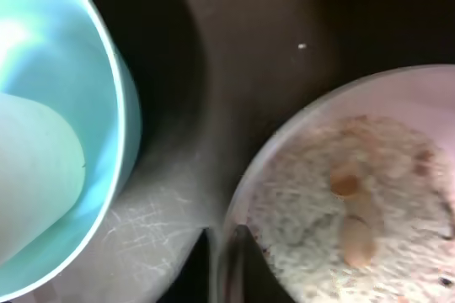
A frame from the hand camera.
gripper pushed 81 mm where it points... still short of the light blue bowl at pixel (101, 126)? nope
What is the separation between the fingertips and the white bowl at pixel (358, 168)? 68 mm
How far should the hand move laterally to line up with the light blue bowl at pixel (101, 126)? left: 54 mm
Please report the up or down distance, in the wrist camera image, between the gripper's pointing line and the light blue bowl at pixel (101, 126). up: 29 mm
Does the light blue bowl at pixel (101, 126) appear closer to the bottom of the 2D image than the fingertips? nope
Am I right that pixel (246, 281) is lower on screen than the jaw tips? yep
